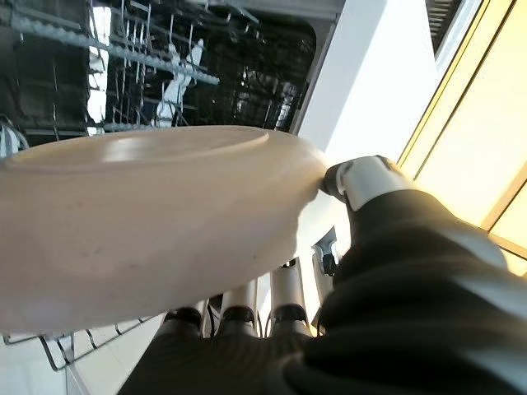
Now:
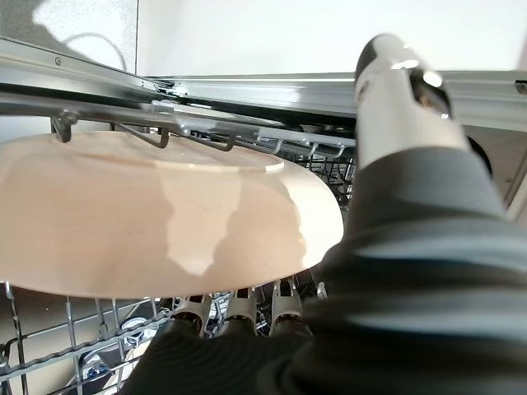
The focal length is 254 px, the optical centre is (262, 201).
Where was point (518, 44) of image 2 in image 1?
out of view
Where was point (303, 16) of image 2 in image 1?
out of view
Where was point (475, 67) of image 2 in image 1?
out of view
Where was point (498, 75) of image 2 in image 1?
out of view
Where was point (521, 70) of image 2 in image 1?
out of view
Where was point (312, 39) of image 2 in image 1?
out of view
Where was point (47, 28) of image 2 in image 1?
out of view
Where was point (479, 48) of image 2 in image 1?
out of view
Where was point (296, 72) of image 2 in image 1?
out of view
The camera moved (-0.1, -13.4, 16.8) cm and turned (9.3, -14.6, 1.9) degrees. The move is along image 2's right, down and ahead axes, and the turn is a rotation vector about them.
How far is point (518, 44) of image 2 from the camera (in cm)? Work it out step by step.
In image 1: out of view, so can't triangulate
Depth by eye: about 11.6 cm
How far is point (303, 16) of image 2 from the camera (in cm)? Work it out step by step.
In image 1: out of view, so can't triangulate
Depth by eye: about 20.9 cm
